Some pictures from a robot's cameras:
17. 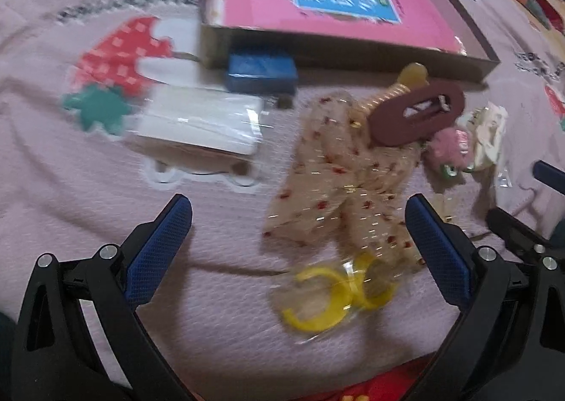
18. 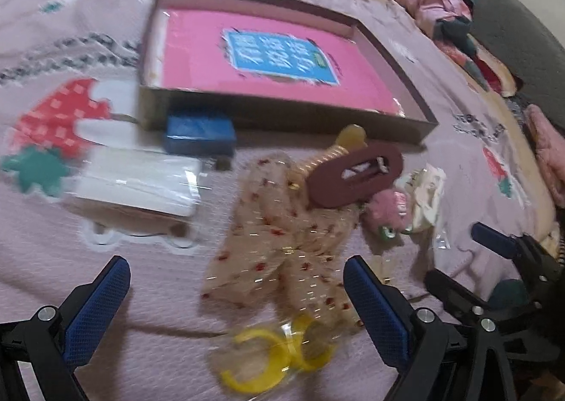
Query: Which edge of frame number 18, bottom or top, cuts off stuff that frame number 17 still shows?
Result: Bottom.
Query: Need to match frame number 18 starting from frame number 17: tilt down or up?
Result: Up.
